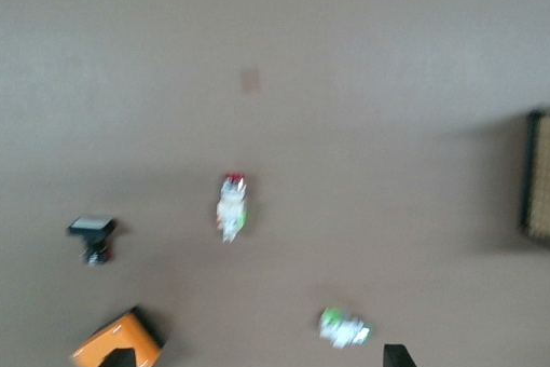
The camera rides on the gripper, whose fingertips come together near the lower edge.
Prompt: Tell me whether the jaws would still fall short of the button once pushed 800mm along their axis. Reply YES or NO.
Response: NO

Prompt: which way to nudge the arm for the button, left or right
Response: left

